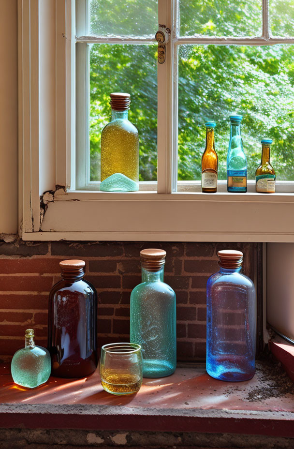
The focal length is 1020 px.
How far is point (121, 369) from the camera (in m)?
1.96
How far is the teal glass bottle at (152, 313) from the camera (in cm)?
205.9
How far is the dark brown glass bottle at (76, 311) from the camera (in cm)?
203.9
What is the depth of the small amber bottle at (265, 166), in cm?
216.1
